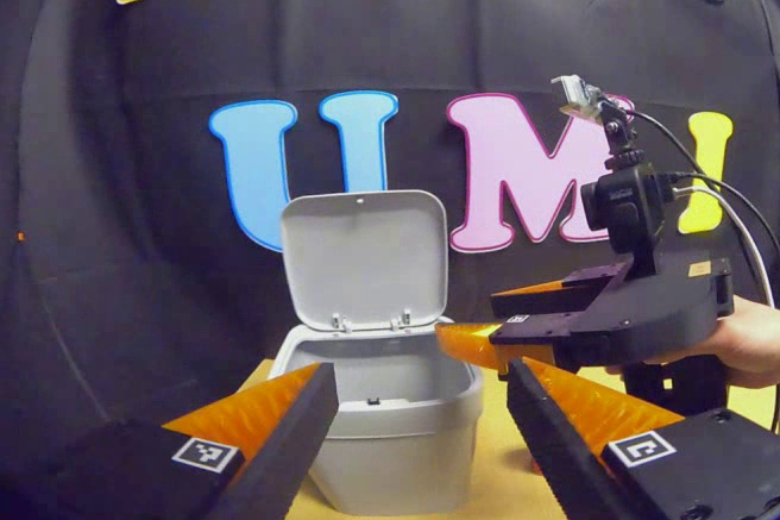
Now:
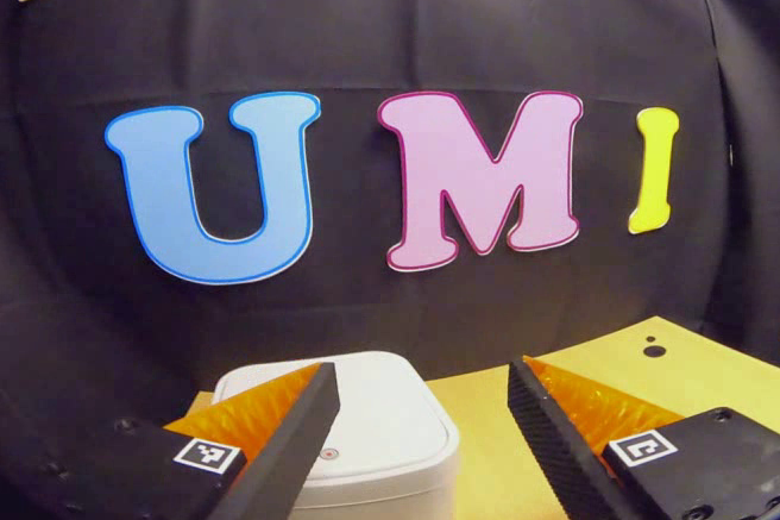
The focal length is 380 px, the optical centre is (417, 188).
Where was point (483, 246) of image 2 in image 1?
[537, 234]
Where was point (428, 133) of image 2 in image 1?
[491, 130]
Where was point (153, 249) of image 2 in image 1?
[247, 223]
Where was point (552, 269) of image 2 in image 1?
[604, 258]
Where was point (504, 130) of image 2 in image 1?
[560, 129]
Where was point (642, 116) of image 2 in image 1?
[694, 119]
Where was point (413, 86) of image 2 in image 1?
[478, 88]
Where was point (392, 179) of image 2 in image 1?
[459, 169]
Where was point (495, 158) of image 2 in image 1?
[550, 154]
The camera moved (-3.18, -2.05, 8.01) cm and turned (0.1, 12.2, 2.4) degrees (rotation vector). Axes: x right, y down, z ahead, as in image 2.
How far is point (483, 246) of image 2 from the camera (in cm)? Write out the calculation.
In image 1: (537, 234)
Lens distortion: too large to triangulate
Depth ≈ 62.7 cm
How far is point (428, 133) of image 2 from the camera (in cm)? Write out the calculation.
In image 1: (491, 130)
Lens distortion: too large to triangulate
Depth ≈ 56.9 cm
